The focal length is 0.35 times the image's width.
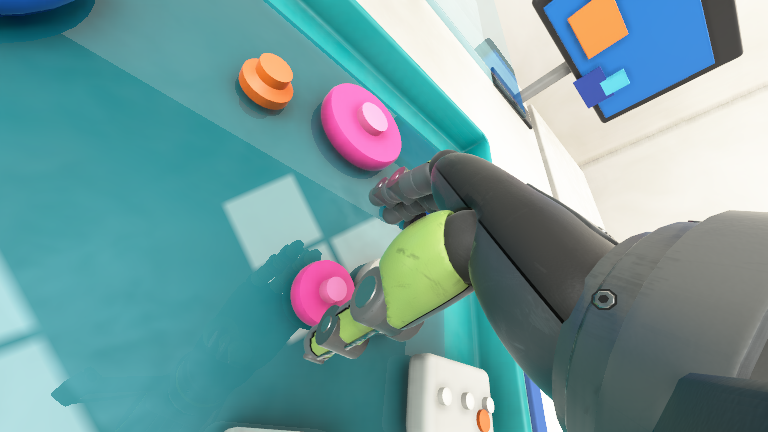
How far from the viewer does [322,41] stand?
0.353 m

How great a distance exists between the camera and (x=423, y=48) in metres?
0.603

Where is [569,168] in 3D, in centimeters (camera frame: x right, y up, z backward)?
(78.8, 20.2, -121.6)

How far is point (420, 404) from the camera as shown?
218 millimetres

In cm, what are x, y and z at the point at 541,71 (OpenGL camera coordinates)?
(89.5, 82.1, -162.5)

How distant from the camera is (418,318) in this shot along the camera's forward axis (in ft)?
0.328

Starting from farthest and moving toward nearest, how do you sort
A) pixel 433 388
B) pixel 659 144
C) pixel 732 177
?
pixel 659 144
pixel 732 177
pixel 433 388

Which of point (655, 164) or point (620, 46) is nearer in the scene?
point (620, 46)

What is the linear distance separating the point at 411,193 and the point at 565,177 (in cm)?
114.5

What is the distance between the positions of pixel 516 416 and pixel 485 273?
11.13 inches

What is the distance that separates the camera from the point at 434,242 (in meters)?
0.089

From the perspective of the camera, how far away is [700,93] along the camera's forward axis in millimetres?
1630

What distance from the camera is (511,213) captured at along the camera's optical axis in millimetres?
78

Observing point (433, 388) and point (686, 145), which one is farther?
point (686, 145)

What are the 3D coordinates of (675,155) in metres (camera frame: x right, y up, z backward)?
(1.758, 0.365, -1.726)

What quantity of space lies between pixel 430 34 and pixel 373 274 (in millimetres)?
722

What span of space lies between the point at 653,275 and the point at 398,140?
1.008 feet

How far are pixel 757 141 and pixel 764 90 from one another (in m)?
0.330

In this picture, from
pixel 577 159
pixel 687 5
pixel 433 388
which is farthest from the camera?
pixel 577 159

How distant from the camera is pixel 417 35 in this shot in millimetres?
608

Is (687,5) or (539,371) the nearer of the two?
(539,371)

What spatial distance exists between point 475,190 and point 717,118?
2516 mm

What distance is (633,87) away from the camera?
0.837m
